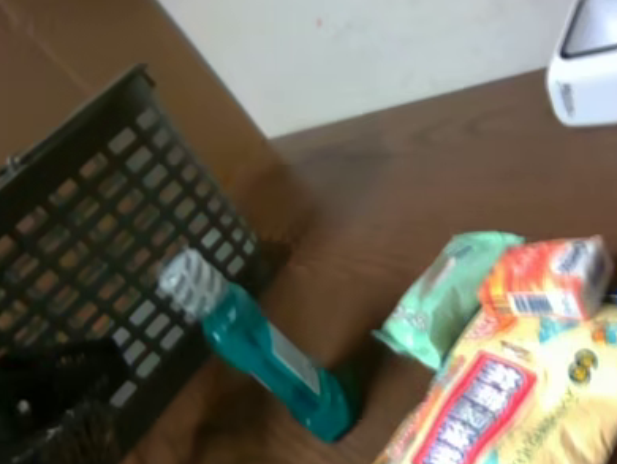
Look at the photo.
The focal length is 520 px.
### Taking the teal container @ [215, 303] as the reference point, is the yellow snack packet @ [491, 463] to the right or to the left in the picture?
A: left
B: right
B

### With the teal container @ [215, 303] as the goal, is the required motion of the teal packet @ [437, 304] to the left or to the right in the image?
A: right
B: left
B

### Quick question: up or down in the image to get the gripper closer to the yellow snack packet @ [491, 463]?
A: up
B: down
B

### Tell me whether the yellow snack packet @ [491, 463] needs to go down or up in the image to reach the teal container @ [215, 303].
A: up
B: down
A

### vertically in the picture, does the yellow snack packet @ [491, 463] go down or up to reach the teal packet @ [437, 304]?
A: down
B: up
B

